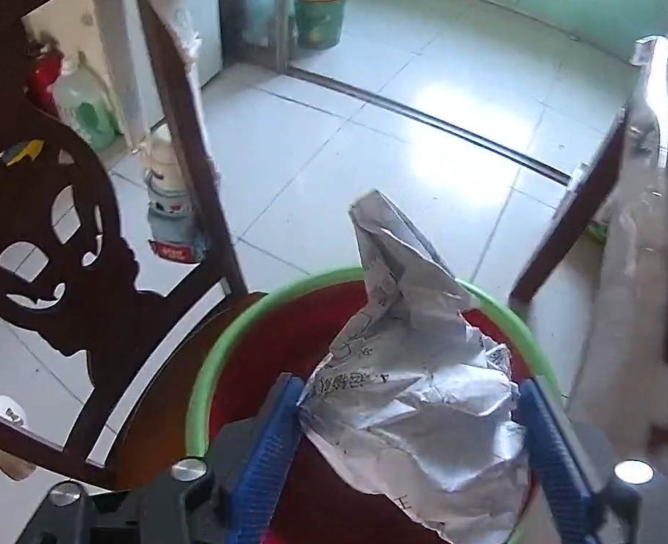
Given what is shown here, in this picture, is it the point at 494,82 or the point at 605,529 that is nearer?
the point at 605,529

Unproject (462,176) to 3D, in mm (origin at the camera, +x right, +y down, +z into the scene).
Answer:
(396, -301, 1335)

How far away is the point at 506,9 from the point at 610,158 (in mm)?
2069

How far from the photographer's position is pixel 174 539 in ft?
0.194

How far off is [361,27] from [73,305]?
1933 mm

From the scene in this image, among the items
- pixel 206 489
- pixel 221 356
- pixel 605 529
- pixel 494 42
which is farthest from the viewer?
pixel 494 42

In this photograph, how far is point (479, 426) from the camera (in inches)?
3.70

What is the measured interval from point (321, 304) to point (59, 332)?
26.5 cm

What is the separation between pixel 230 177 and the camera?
4.300ft

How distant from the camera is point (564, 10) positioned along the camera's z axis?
197.6cm

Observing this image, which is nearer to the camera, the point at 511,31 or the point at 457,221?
the point at 457,221

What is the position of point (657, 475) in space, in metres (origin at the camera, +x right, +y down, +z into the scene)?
(0.059, 0.039, 0.061)

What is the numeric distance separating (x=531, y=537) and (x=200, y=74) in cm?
171.6

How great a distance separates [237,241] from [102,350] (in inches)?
30.27

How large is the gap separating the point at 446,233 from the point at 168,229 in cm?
85.4

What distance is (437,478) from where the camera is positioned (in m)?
0.091

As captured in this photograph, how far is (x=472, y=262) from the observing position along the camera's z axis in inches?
45.48

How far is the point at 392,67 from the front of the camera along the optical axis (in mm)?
1680

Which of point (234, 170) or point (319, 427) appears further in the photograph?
point (234, 170)

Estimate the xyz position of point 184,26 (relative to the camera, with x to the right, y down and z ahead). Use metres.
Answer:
(-0.142, -0.215, 0.340)

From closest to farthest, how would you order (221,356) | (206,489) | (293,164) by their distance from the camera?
1. (206,489)
2. (221,356)
3. (293,164)

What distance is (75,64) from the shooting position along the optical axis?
119.5 centimetres

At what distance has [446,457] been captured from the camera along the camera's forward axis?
0.093 m
